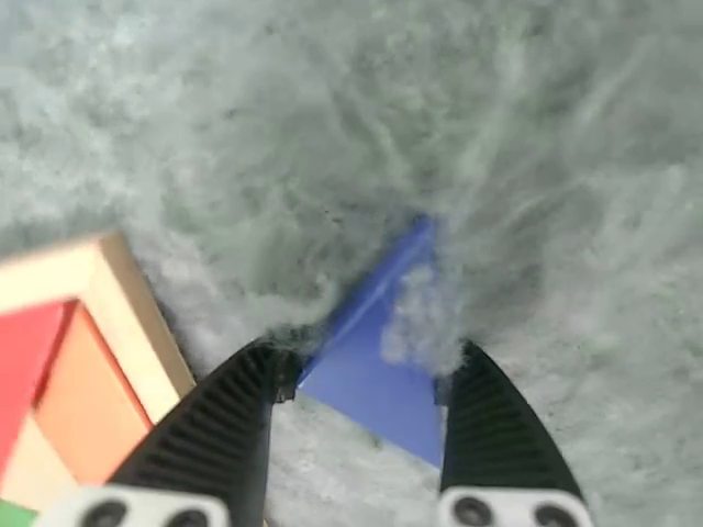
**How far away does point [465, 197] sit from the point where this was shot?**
Around 105 millimeters

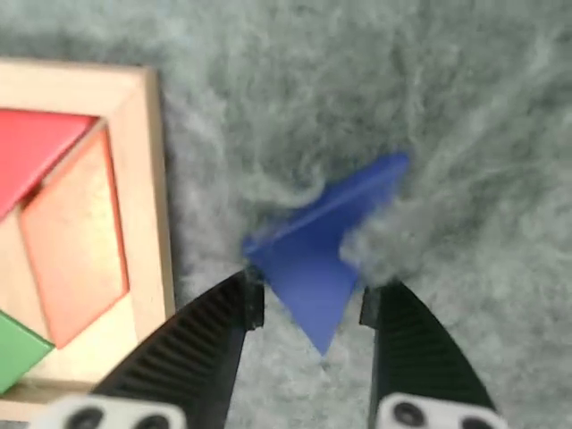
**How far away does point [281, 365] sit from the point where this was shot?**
Around 142 millimeters

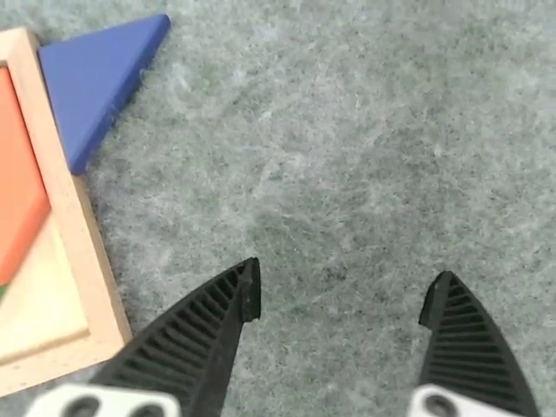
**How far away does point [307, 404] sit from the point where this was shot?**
Around 150 millimeters

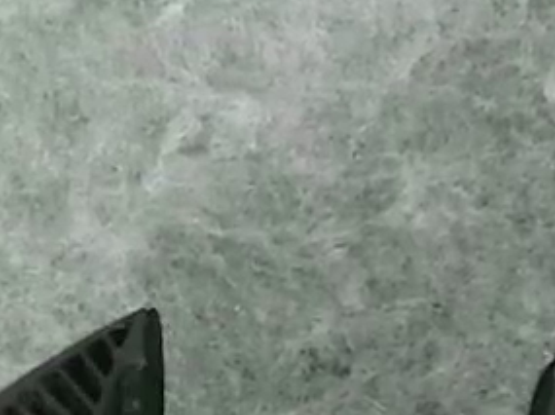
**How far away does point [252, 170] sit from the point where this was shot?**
Around 158 millimeters

